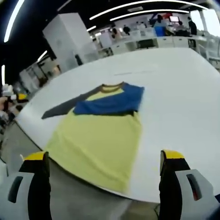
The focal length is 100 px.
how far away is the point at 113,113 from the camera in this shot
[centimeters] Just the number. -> 34.8
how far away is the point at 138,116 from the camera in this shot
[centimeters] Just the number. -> 29.5
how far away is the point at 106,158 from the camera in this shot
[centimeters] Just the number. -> 23.7
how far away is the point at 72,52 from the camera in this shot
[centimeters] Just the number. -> 247.2
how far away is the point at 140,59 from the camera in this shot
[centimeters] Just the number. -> 67.4
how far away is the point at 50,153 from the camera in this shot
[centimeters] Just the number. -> 31.1
